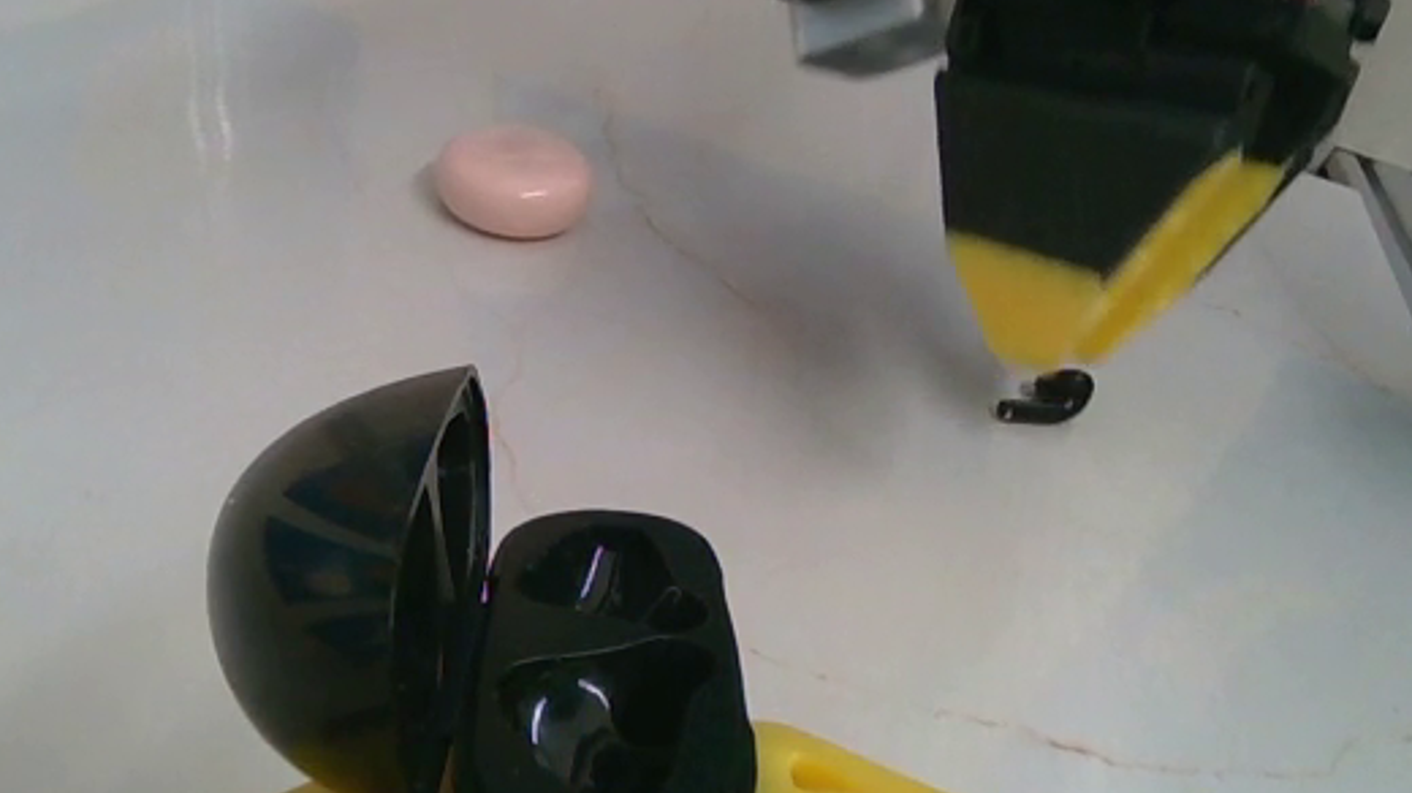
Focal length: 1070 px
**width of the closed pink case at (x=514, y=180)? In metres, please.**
0.050 metres

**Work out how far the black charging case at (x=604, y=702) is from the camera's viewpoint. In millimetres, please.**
79 millimetres

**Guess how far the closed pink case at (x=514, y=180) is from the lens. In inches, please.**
12.7 inches

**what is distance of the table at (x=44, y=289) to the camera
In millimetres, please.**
270 millimetres

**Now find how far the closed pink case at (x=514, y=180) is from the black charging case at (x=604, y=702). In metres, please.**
0.261 metres

